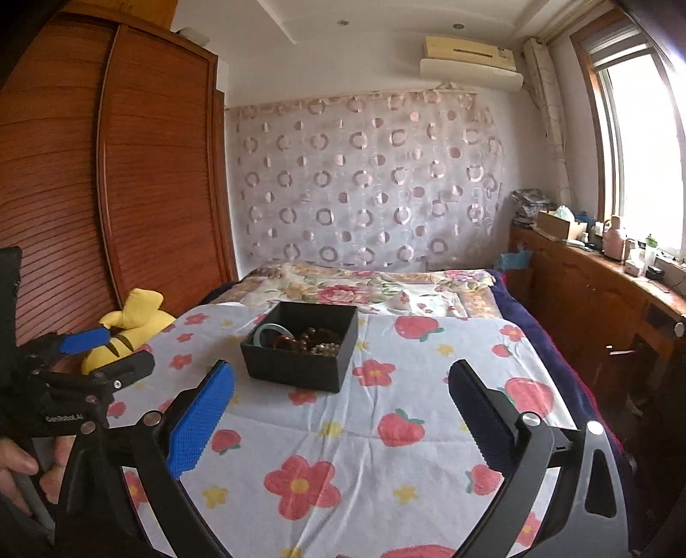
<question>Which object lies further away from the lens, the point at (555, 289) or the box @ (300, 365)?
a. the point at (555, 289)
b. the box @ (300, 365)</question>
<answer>a</answer>
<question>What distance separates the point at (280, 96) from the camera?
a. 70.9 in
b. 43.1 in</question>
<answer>a</answer>
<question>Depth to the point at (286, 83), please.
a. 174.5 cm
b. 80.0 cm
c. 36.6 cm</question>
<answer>a</answer>
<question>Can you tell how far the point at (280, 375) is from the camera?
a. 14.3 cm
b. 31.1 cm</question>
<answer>b</answer>
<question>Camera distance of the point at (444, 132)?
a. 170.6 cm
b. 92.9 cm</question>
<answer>a</answer>
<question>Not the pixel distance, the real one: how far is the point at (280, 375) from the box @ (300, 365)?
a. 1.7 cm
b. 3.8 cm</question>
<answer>b</answer>
